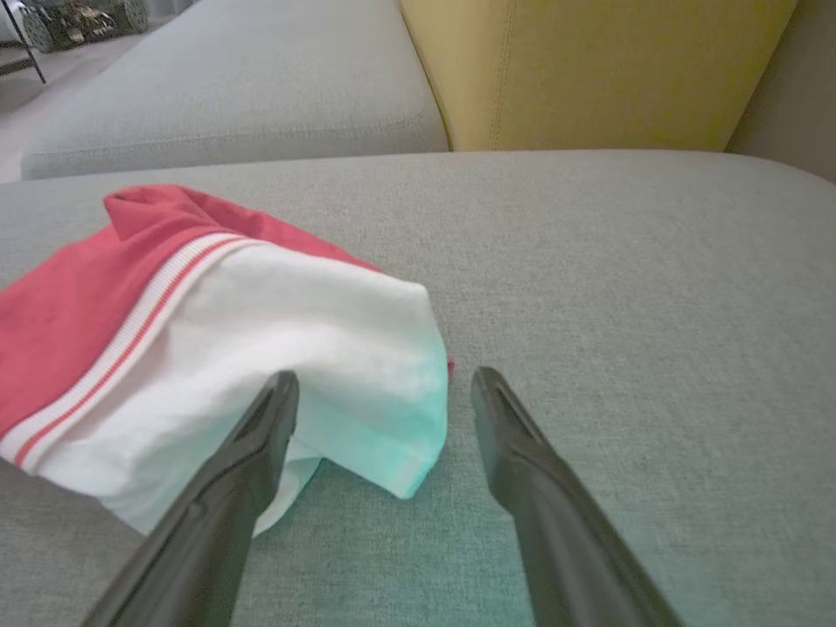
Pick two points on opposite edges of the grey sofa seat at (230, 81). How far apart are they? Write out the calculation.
True size: about 49.1 cm
Edge pixels: (79, 92), (422, 68)
Apparent size = sqrt((422 - 79)^2 + (92 - 68)^2) = 344 px
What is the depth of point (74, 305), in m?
0.153
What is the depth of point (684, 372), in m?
0.184
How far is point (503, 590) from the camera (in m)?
0.135
